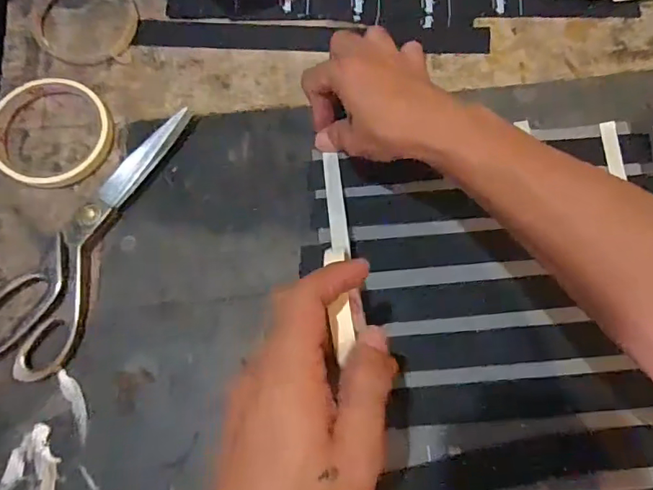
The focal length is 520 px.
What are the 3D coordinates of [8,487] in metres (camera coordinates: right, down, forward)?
(-0.208, 0.159, 0.374)

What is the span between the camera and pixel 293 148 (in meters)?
0.417

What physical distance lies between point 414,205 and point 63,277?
0.875 feet

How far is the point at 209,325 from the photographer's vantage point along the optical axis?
0.390m

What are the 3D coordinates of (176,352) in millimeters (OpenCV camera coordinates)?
(-106, 76, 389)

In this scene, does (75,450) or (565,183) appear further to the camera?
(75,450)

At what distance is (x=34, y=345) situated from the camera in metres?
0.387

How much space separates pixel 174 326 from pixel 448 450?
0.212 meters

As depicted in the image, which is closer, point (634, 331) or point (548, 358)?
point (634, 331)

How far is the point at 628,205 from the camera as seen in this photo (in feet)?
0.785

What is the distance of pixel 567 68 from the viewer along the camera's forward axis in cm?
41.2

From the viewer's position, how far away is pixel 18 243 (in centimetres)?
40.9

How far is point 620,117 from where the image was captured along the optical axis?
396 millimetres

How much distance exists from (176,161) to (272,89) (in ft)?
0.323

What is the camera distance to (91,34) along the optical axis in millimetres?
450

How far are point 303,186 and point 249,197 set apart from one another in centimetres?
4.4

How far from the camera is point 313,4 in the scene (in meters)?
0.444

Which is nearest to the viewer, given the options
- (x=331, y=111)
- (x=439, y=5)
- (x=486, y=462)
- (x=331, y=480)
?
(x=331, y=480)

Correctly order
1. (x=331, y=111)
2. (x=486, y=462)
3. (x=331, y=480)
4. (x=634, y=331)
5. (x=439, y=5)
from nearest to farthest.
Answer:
(x=331, y=480) → (x=634, y=331) → (x=486, y=462) → (x=331, y=111) → (x=439, y=5)

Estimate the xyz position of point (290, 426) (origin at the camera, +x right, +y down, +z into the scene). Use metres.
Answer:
(-0.014, 0.075, 0.222)

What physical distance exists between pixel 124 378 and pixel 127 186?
14.3 centimetres

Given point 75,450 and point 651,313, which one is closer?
point 651,313

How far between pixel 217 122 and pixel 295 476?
0.971 ft
